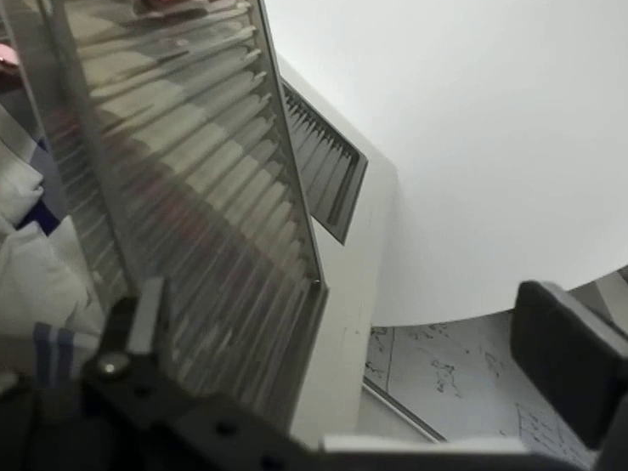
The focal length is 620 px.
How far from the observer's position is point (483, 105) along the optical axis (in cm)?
62.9

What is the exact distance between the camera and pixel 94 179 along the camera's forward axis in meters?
0.198

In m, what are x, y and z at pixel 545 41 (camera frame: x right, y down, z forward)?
(0.205, -0.175, 0.596)

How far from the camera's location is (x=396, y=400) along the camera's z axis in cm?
98.0

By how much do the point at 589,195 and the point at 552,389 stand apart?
545 millimetres

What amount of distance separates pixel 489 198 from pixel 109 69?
520 millimetres

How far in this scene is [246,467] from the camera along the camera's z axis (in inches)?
3.35

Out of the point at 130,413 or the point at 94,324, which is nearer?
the point at 130,413

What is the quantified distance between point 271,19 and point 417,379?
0.673 meters

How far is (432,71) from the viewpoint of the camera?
62.4 cm

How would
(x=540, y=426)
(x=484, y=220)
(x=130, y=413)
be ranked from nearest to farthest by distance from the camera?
(x=130, y=413), (x=484, y=220), (x=540, y=426)

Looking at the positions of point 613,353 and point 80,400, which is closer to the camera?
point 80,400

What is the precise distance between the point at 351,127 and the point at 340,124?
0.067 feet

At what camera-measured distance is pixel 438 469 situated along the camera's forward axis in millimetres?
97

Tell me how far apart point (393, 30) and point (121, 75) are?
44.7 cm

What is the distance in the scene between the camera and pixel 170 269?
239 millimetres

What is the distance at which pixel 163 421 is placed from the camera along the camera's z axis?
0.309 ft

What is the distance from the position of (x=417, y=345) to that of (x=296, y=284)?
2.802 feet

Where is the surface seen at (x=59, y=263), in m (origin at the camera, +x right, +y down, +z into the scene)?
(-0.171, 0.019, 0.402)

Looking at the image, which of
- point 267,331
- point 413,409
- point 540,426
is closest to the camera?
point 267,331

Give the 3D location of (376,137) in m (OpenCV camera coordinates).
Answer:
(0.062, -0.101, 0.659)

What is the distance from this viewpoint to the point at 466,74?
24.38 inches
